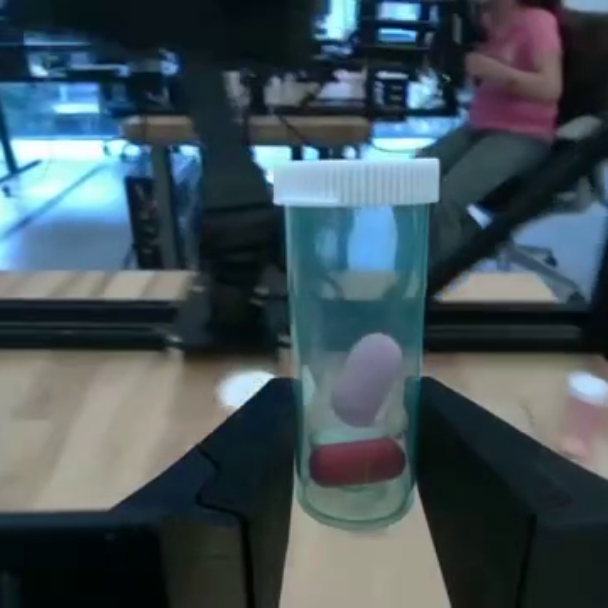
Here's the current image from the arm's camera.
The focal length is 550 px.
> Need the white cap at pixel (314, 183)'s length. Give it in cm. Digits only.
2.4
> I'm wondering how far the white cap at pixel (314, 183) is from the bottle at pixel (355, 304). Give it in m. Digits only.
0.019
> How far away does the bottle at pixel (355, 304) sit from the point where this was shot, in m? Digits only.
0.085
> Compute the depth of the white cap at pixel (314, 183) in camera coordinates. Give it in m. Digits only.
0.080
